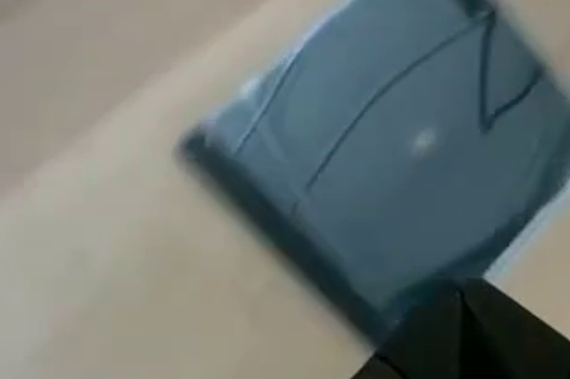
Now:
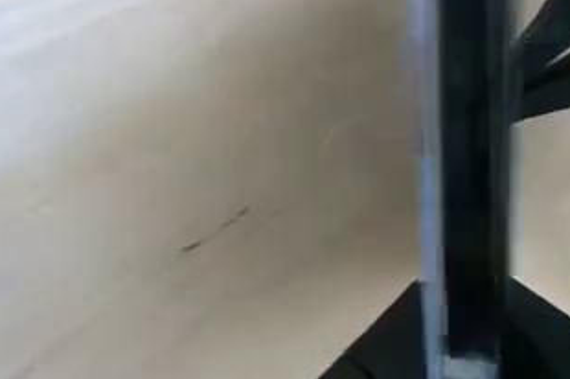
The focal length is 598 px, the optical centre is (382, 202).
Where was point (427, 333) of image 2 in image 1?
on the gripper
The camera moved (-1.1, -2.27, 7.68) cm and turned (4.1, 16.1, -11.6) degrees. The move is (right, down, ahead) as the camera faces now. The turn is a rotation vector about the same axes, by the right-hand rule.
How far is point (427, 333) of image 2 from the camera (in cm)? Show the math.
Same point in image 1: it moves with the camera, so can't triangulate
Estimated depth ~ 8.0 cm
